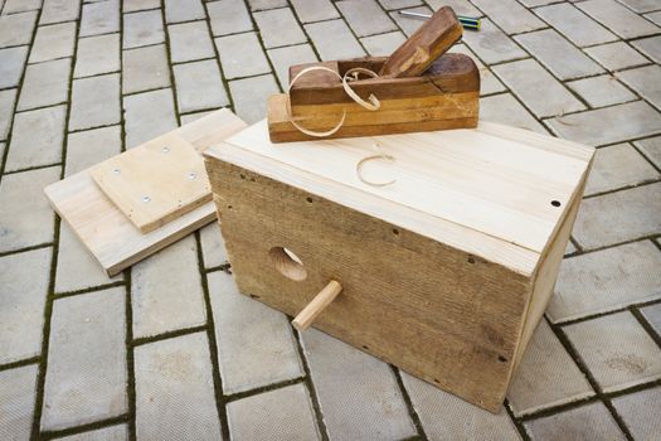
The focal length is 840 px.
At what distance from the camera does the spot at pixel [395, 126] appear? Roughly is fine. roughly 87 cm
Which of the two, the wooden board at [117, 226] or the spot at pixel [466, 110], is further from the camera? the wooden board at [117, 226]
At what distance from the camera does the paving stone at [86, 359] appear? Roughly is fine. roughly 98 cm
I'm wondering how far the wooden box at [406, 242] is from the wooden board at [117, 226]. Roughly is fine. roughly 47 cm
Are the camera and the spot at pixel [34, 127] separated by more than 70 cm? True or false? true
